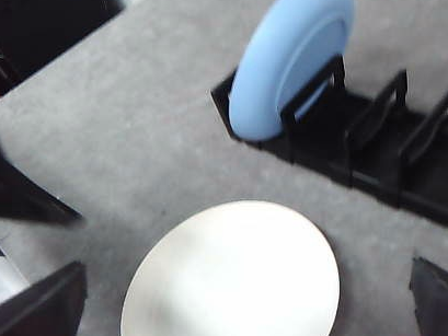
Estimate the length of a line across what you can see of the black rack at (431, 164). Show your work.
Real span ≈ 12.8 cm
Edges: (352, 186), (401, 71)
Apparent span = √((401 − 352)² + (186 − 71)²) = 125 px
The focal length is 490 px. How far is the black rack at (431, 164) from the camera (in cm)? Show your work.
Depth = focal length × real span ÷ apparent span = 490 × 12.8 ÷ 125 = 50.2 cm
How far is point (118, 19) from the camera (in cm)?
93.6
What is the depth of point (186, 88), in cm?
71.8
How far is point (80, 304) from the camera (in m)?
0.118
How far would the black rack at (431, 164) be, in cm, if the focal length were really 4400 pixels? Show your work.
Depth = focal length × real span ÷ apparent span = 4400 × 12.8 ÷ 125 = 450.6 cm
